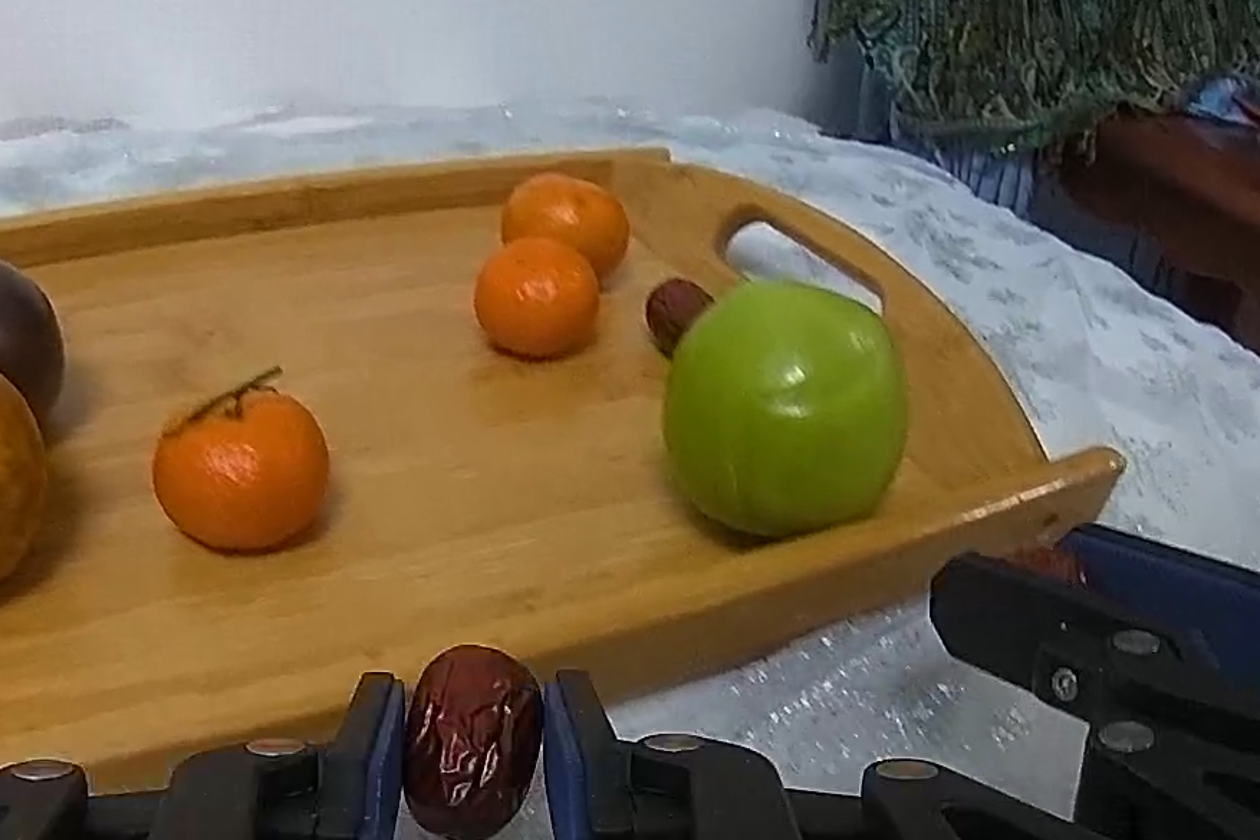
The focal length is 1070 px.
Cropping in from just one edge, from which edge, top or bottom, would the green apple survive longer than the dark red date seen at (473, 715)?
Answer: Bottom.
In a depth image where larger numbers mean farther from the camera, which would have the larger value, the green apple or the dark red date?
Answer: The green apple.
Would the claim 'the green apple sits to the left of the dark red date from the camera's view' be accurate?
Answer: No.
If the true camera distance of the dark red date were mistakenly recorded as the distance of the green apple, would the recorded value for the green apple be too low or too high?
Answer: Too low.
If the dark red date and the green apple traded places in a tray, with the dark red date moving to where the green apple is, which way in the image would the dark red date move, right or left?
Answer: Right.
